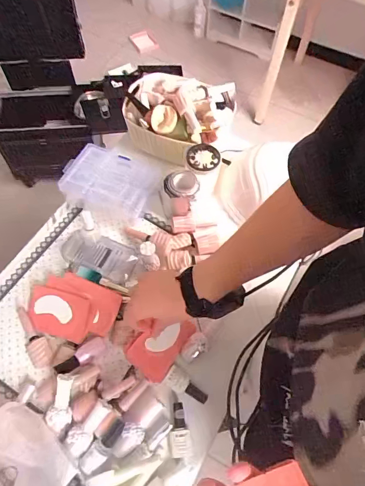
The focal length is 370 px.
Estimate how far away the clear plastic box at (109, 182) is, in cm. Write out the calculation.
Opposite edges: (65, 167), (149, 199)
Real size ≈ 16.8 cm
Size in pixels = √((149 - 65)² + (199 - 167)²) = 90 px
Depth = focal length × real size / size in pixels = 370 × 16.8 / 90 = 69.1 cm
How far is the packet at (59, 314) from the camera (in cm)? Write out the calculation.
Opposite edges: (28, 305), (88, 322)
Real size ≈ 10.1 cm
Size in pixels = √((88 - 28)² + (322 - 305)²) = 62 px
Depth = focal length × real size / size in pixels = 370 × 10.1 / 62 = 60.3 cm
